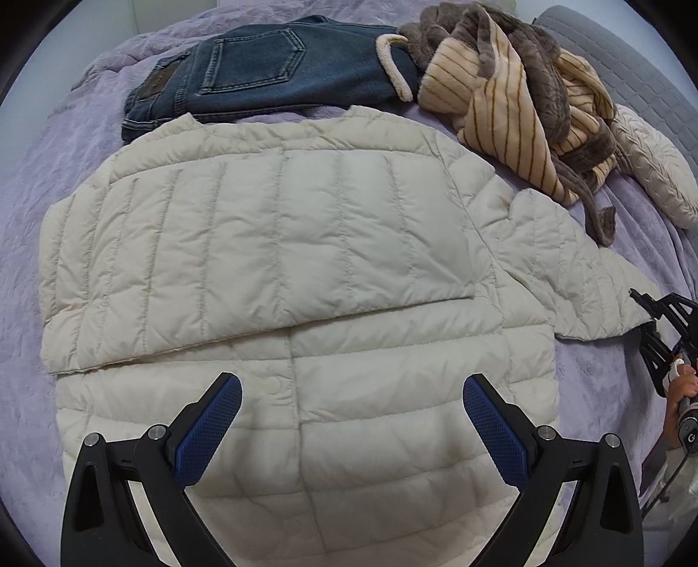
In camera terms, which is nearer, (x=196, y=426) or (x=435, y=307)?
(x=196, y=426)

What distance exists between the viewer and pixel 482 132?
25.0 cm

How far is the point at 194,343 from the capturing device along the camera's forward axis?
0.136m

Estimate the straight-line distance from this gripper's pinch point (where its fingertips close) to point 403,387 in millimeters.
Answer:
39

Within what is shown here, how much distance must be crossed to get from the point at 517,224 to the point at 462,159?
0.286 ft

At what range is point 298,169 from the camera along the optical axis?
18.0 centimetres

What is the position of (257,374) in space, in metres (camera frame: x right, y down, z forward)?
(-0.053, 0.044, 0.140)

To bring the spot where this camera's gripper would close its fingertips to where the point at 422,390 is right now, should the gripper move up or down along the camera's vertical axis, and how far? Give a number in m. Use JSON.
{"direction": "down", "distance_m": 0.021}

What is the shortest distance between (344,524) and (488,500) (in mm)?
101

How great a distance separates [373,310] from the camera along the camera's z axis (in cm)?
16.5

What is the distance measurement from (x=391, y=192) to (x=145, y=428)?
22.9cm

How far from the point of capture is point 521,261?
7.97 inches

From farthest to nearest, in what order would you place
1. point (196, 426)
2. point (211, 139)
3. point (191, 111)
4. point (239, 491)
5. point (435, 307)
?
point (191, 111), point (211, 139), point (435, 307), point (239, 491), point (196, 426)

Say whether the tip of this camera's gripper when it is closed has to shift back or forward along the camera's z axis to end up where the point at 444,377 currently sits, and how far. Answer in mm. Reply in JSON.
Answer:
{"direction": "forward", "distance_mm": 22}

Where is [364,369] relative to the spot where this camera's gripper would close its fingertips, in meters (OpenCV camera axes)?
(0.007, 0.007, 0.019)

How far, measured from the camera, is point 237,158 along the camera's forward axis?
0.191 meters

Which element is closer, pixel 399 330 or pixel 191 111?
pixel 399 330

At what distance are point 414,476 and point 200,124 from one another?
1.136 feet

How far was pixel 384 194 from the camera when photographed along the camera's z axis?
182 mm

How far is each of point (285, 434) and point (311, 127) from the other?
25.8 centimetres

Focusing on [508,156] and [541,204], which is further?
[508,156]

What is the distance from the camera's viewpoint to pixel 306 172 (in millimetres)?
180

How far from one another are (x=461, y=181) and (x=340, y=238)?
0.143 meters

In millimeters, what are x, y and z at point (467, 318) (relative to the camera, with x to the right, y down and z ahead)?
(79, 15, 170)

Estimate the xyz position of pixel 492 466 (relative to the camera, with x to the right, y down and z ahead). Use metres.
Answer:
(0.095, 0.114, 0.135)

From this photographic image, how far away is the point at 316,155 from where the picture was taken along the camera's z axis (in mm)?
192

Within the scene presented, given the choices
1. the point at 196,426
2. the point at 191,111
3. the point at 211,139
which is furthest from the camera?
the point at 191,111
